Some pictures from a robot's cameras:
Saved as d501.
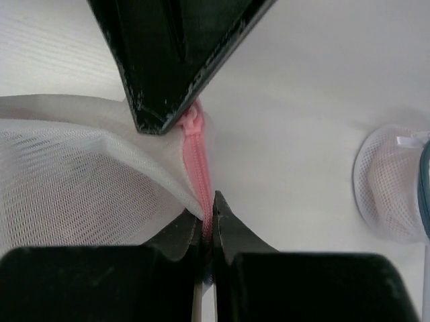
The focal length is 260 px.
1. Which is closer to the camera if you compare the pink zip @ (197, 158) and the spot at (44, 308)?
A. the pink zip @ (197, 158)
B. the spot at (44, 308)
B. the spot at (44, 308)
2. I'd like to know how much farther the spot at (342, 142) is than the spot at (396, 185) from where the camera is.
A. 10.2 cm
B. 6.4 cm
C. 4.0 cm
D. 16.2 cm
B. 6.4 cm
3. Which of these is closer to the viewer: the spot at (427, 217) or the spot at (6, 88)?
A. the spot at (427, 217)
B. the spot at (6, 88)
B. the spot at (6, 88)
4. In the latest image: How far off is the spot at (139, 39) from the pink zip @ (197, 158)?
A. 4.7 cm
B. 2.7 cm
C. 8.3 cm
A. 4.7 cm
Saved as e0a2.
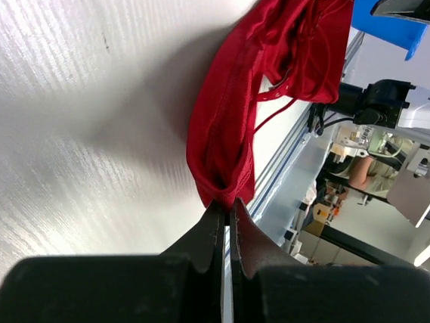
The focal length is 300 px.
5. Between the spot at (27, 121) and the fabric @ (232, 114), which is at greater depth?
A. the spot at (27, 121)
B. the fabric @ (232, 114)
B. the fabric @ (232, 114)
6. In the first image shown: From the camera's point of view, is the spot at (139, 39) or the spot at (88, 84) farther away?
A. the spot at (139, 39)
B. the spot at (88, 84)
B. the spot at (88, 84)
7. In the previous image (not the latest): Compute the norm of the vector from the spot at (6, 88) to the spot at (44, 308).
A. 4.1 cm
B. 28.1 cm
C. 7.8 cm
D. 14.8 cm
B. 28.1 cm
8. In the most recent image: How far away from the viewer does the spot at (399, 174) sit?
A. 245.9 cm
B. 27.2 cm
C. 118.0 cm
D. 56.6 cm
C. 118.0 cm
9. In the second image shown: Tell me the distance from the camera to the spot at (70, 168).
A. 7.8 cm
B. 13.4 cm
B. 13.4 cm
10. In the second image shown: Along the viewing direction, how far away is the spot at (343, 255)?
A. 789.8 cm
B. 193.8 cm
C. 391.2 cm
C. 391.2 cm
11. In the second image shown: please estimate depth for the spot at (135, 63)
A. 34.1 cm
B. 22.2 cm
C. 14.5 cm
C. 14.5 cm
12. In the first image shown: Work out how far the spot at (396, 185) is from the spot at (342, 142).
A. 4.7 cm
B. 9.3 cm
B. 9.3 cm
